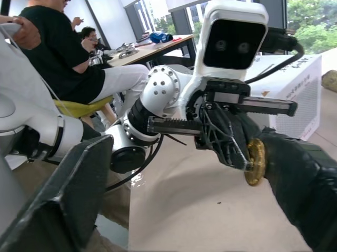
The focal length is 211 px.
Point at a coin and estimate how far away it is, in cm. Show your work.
Position in the image: (255, 160)
Opposite edges: (253, 186), (259, 138)
Apparent size = √((259 − 253)² + (186 − 138)²) = 48 px
Real size ≈ 2.2 cm
Distance from the camera = focal length × real size ÷ apparent size = 211 × 2.2 ÷ 48 = 9.7 cm
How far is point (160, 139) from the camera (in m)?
0.374
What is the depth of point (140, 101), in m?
0.303
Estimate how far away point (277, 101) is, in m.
0.166
